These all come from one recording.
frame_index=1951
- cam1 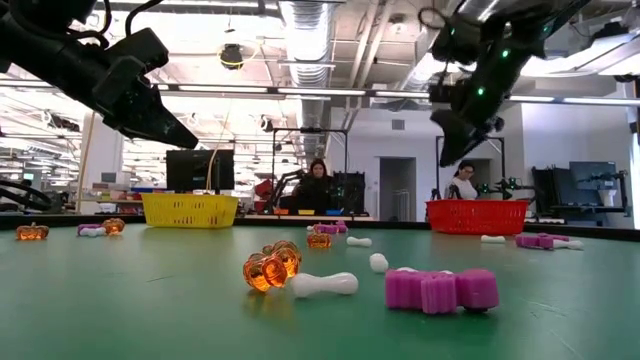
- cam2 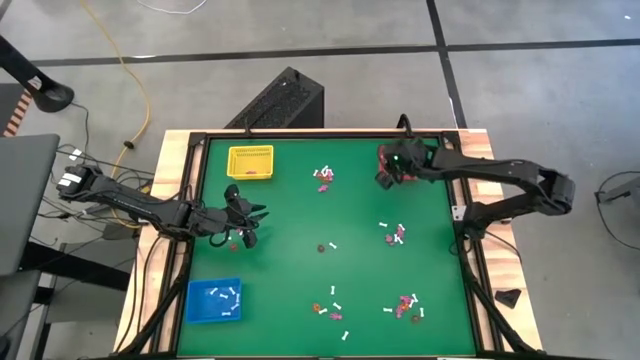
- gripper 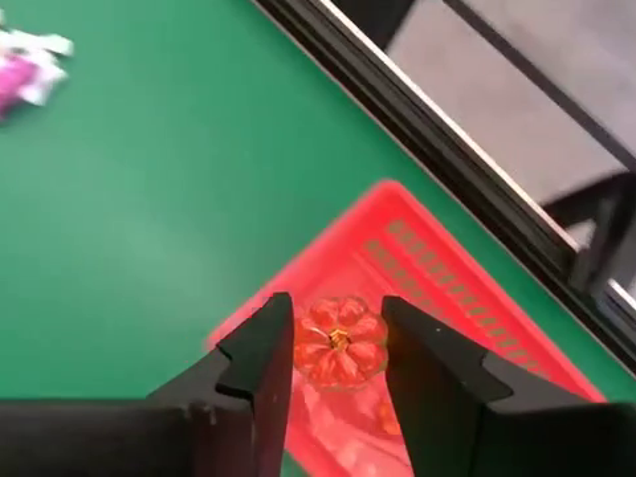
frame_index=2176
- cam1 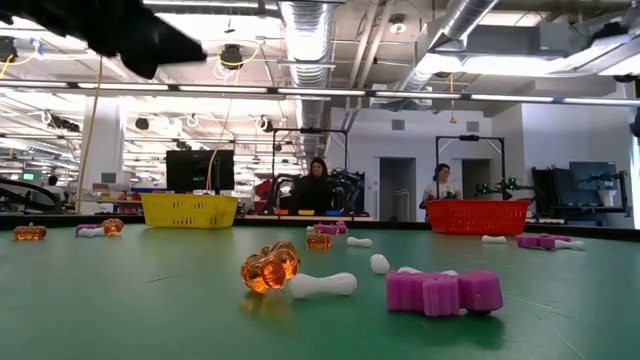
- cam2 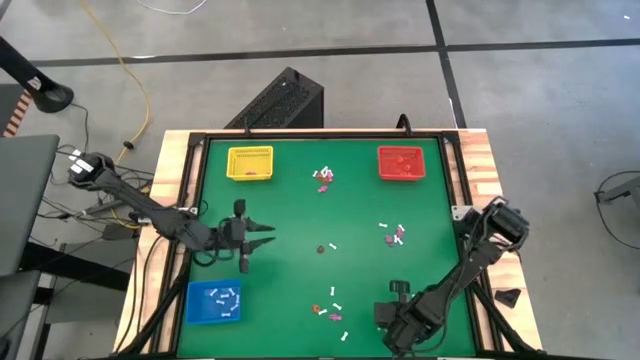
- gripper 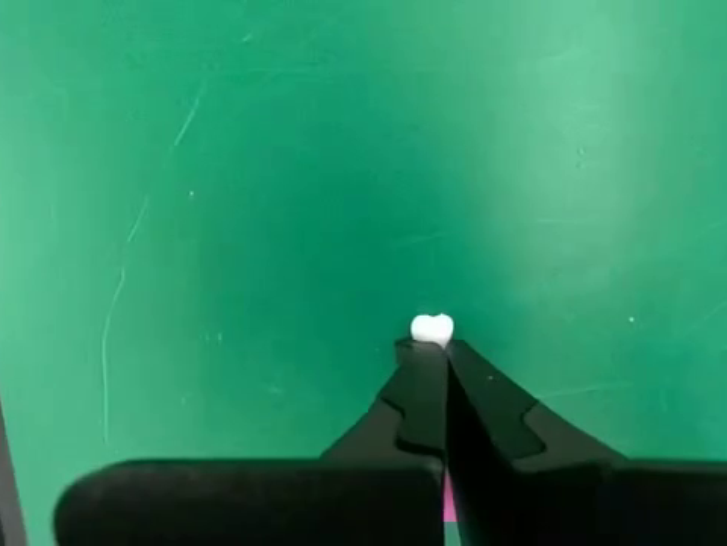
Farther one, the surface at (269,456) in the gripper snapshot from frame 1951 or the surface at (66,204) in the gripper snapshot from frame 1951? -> The surface at (66,204) in the gripper snapshot from frame 1951 sits farther back.
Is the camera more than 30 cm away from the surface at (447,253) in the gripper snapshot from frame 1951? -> no
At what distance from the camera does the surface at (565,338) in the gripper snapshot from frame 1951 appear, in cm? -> The depth is 25.9 cm.
